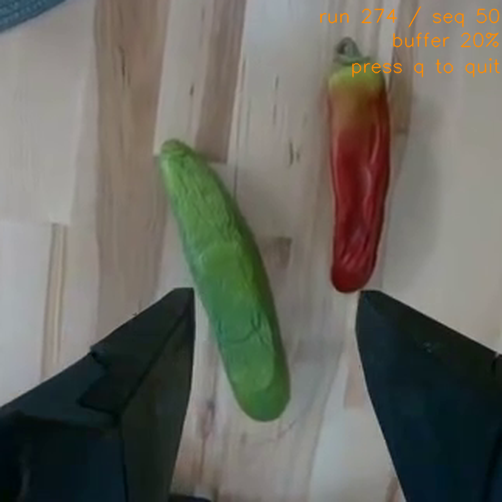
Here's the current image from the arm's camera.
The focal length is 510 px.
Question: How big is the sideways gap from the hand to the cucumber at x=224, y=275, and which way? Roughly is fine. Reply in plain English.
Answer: Centering the tool tip on the cucumber at x=224, y=275 calls for a sideways translation of 2 cm left.

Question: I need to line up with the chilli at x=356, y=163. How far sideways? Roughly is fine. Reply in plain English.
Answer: The left-right offset of the chilli at x=356, y=163 with respect to the end effector is 5 cm right.

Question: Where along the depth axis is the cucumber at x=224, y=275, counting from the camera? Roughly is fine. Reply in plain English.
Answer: Relative to the camera, the cucumber at x=224, y=275 sits at a depth of 27 cm.

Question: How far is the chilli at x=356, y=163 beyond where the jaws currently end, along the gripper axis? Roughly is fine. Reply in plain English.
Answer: Projected onto the approach axis, the distance from the fingertips to the chilli at x=356, y=163 comes to 16 cm.

